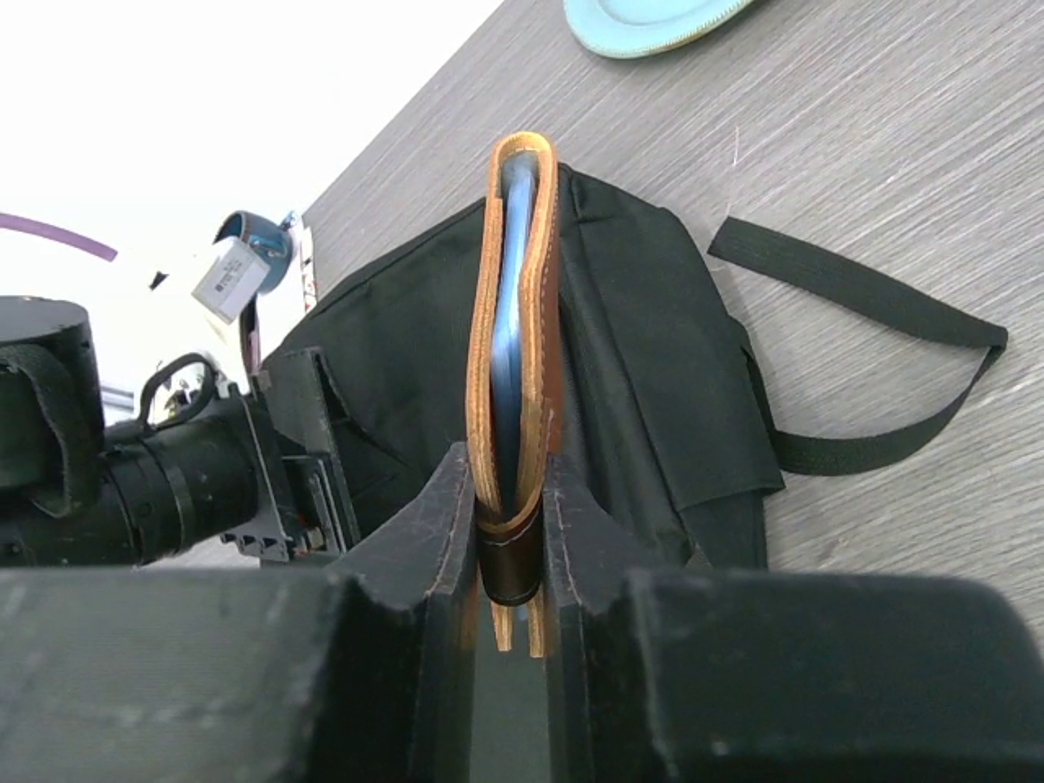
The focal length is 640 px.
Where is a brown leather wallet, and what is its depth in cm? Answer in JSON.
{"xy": [509, 537], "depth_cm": 11.7}
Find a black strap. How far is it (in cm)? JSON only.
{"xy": [747, 245], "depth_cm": 36.5}
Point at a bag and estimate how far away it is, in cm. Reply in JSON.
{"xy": [672, 439], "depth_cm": 29.9}
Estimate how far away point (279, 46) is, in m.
0.60
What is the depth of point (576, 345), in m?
0.32
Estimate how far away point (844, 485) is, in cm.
30.4
